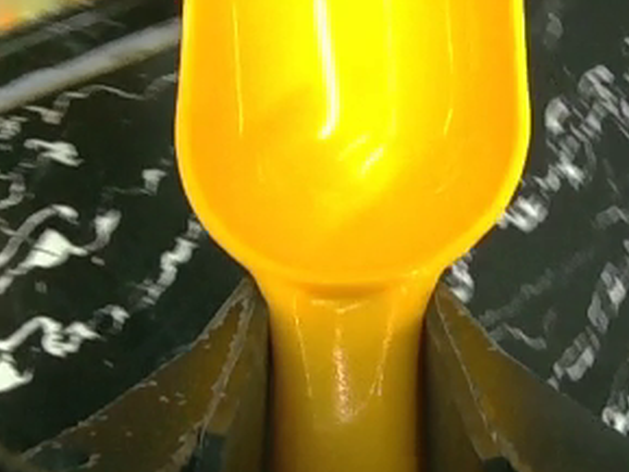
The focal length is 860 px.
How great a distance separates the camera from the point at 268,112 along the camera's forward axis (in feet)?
0.510

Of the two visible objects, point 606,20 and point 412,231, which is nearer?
point 412,231

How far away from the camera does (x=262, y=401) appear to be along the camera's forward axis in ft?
0.394

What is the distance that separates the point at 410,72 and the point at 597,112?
0.475 m

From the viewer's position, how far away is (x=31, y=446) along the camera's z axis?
0.266ft

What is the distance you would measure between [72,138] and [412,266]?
33.3cm

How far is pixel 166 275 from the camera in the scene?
0.441 meters

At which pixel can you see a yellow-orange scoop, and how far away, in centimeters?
(351, 25), 16.1 centimeters

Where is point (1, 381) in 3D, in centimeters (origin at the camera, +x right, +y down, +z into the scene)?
(-14.3, 6.6, 40.1)

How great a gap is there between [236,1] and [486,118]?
5.1 cm

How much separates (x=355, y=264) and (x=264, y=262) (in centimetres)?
1.4

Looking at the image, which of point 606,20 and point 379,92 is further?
point 606,20

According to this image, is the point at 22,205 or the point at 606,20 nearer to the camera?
the point at 22,205

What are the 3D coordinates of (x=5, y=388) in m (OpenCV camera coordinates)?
(-0.141, 0.069, 0.401)

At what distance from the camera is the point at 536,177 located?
56.0 centimetres

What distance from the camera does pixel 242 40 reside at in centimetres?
15.6

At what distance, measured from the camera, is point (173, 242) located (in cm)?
44.5

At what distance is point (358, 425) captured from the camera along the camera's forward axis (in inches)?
4.88
